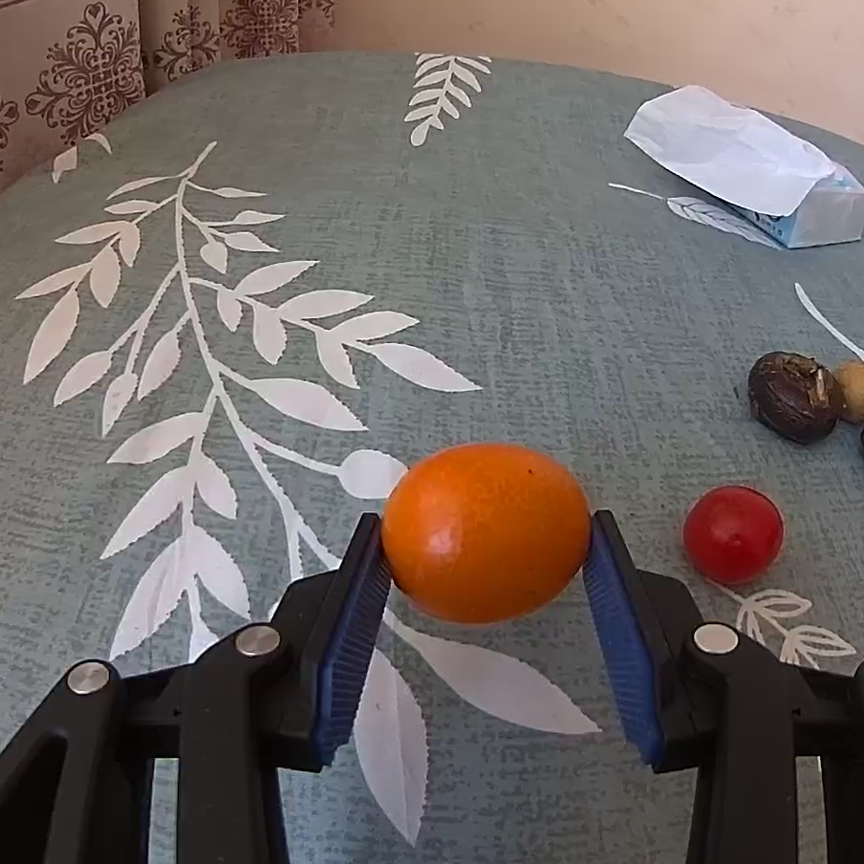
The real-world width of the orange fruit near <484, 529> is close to 1.5 inches.
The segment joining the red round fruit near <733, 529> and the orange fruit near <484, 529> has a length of 3.4 inches.
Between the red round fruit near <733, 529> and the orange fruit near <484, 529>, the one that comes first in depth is the orange fruit.
